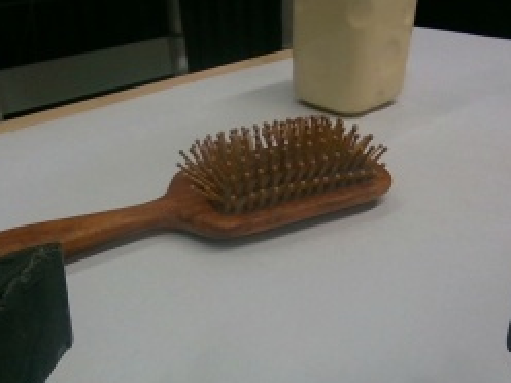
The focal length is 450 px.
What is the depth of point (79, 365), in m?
0.185
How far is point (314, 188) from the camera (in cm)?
25.6
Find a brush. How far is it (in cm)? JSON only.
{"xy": [270, 176], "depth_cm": 25.6}
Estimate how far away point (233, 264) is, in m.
0.234
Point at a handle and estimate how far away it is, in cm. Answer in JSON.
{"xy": [85, 231], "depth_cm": 23.6}
